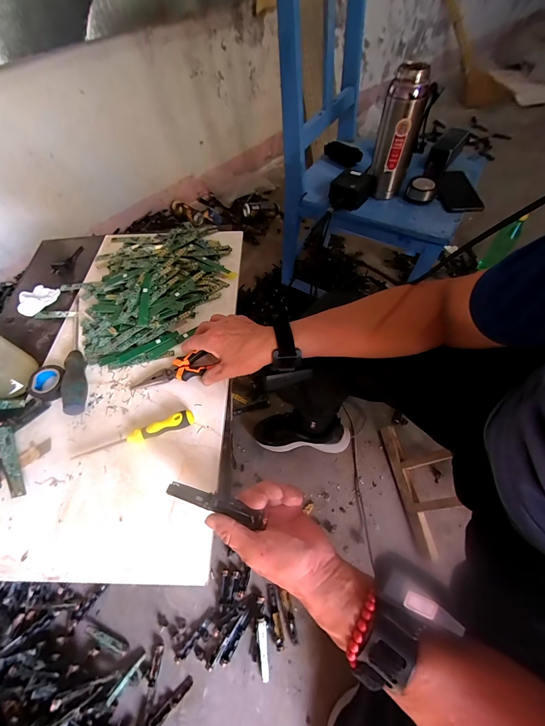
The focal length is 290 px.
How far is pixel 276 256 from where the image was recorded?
1116mm

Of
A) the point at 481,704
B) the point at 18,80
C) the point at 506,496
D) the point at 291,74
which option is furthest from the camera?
the point at 18,80

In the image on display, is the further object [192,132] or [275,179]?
[275,179]

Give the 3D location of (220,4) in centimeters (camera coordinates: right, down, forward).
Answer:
(-16.8, -116.0, 92.3)

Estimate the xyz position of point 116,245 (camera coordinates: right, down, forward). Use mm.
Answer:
(-316, -237, 578)

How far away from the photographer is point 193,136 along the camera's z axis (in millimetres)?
1096

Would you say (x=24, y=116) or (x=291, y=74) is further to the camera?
(x=24, y=116)

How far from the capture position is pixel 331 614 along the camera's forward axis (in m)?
0.239

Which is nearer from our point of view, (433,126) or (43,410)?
(43,410)

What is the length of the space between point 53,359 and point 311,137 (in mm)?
652

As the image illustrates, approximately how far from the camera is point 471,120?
1099 millimetres

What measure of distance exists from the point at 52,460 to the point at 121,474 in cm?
9.3

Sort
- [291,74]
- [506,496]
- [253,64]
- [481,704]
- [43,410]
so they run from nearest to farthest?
[481,704] → [506,496] → [43,410] → [291,74] → [253,64]

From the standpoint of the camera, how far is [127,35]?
0.795 metres

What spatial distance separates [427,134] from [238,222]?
812mm

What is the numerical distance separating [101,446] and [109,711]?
575 millimetres

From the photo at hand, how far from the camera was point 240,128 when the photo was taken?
1.204 meters

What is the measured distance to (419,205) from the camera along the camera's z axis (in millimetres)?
604

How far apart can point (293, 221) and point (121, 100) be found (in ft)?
2.387

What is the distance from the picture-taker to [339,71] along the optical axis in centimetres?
79.3

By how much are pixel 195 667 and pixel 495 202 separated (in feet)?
5.605

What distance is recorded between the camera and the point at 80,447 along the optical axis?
0.373m

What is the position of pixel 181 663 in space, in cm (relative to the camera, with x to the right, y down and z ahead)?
(-18.2, 60.6, 57.5)
